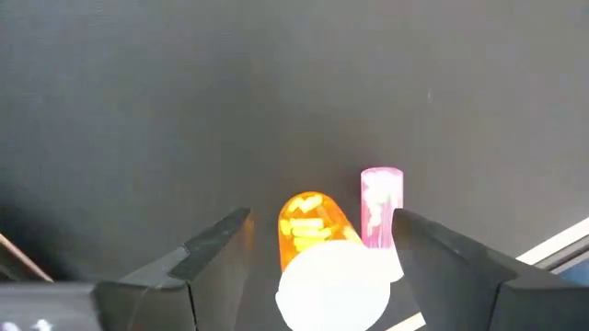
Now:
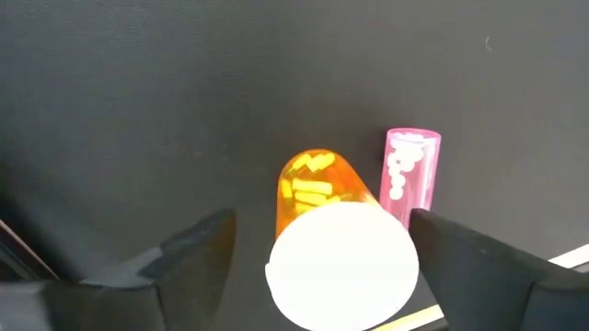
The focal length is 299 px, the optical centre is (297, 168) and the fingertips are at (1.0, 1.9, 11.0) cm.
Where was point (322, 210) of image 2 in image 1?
[316, 249]
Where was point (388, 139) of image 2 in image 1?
[362, 179]
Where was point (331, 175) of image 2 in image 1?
[321, 212]
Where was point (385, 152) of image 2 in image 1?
[361, 189]
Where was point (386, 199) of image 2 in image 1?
[368, 226]
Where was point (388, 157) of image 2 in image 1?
[364, 193]
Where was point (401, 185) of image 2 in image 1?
[378, 213]
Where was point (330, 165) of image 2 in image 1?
[319, 205]
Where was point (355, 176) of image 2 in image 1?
[339, 212]
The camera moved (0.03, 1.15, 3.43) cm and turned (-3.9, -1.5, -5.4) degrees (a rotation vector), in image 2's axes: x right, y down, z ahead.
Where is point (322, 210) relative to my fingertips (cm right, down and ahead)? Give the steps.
In image 1: (316, 249)
Lens distortion: small, but there's too little parallax to triangulate reliably
Depth by eye: about 8.4 cm
Right of the camera = (x - centre x) * depth / focal length = (322 - 297) * 8.4 / 299 = 0.7 cm
Down from the camera = (y - centre y) * depth / focal length = (210 - 168) * 8.4 / 299 = 1.2 cm
From the fingertips = (right, down, depth) - fingertips = (0.7, 1.2, 8.4) - (1.0, 1.9, 11.0) = (-0.3, -0.7, -2.6) cm
Between the fingers? maybe
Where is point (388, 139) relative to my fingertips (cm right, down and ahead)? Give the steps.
In image 1: (362, 179)
Lens distortion: small
Without the rotation = (362, 179) rotated by (3.9, 1.5, 5.4) degrees = (370, 165)
Shift in y = 165 - 139 = 26 px
Pixels from centre = 165 - 168 = -3 px
Depth = (focal length * move down - pixels from centre * move ahead) / shift = (299 * 1.15 - (-3) * 3.43) / 26 = (343.85 - (-10.29)) / 26 = 354.14 / 26 = 13.6 cm
Right of the camera = (x - centre x) * depth / focal length = (388 - 297) * 13.6 / 299 = 4.1 cm
Down from the camera = (y - centre y) * depth / focal length = (139 - 168) * 13.6 / 299 = -1.3 cm
From the fingertips = (right, down, depth) - fingertips = (4.1, -1.3, 13.6) - (1.0, 1.9, 11.0) = (3.1, -3.2, 2.6) cm
Between the fingers? no
